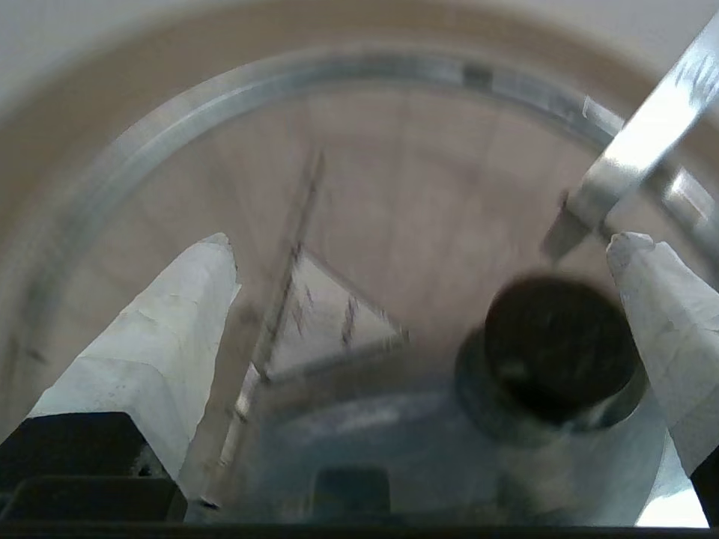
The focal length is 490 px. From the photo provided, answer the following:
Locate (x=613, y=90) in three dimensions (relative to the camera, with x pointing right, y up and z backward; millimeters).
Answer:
(106, 75, -198)

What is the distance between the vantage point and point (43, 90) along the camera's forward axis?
0.177 m

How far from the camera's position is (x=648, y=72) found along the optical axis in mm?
209

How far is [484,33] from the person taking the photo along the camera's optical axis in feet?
0.681

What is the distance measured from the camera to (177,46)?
19.5cm

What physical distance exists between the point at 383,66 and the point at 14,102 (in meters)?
0.134

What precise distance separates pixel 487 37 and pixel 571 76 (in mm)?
39

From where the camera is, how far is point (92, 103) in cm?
17.6

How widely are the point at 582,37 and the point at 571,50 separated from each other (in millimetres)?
14

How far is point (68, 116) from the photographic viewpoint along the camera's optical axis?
0.565 feet

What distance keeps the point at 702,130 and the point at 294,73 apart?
0.170 metres

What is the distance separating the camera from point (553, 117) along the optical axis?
19.5 cm

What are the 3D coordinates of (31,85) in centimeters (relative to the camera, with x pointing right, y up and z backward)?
(-11.7, 6.5, -17.8)

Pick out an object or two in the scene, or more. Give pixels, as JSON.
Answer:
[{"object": "black knob", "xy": [559, 347]}, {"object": "rod", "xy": [649, 135]}]

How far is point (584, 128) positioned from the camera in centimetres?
19.0
